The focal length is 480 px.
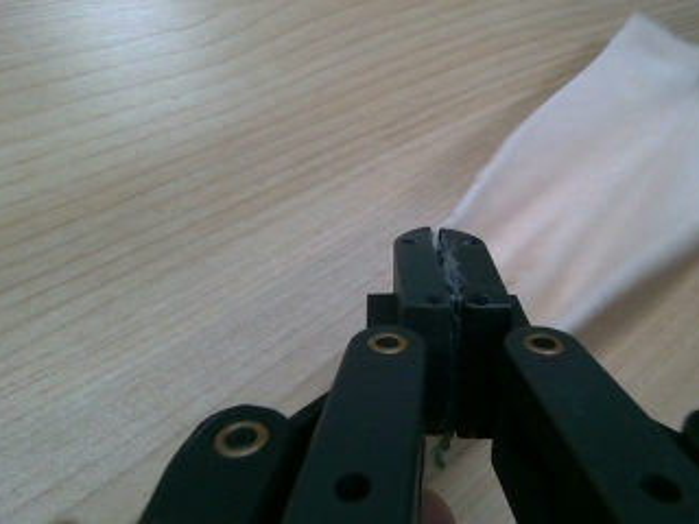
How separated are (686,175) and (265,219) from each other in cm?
14.7

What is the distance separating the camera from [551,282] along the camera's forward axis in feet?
0.404

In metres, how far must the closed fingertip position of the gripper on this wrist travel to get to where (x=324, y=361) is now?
0.030

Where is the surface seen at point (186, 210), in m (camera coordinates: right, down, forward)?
(-0.042, -0.013, 0.127)

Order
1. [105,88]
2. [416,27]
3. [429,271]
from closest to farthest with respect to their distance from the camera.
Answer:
[429,271], [105,88], [416,27]

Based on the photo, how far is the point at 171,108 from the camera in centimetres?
14.2

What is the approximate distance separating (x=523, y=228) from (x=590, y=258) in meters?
0.022

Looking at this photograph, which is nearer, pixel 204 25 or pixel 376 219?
pixel 376 219

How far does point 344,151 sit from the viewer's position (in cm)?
14.5

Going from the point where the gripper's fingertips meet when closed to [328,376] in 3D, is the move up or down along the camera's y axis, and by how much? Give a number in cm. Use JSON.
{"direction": "down", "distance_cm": 1.9}

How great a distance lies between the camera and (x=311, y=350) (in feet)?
0.375

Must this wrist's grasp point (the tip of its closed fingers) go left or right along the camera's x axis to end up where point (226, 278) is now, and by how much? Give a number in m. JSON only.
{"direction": "left", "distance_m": 0.049}

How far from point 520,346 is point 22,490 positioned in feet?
0.309

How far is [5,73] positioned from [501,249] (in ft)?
0.475

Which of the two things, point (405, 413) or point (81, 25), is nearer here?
point (405, 413)

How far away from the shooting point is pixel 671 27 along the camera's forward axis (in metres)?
0.217

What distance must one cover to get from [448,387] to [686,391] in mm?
90

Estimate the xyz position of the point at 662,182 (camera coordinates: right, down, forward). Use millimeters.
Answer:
(109, -28, 156)

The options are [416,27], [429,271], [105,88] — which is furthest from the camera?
[416,27]

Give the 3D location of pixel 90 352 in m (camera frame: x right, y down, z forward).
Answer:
(-0.055, 0.020, 0.107)

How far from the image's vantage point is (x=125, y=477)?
3.79 inches

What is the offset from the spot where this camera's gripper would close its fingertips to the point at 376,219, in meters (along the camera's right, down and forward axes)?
(-0.011, -0.020, 0.023)

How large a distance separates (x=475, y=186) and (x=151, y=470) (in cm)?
11.0

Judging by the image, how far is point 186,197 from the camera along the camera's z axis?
0.422 feet

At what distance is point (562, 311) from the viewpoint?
0.393 feet

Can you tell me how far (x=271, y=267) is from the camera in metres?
0.123
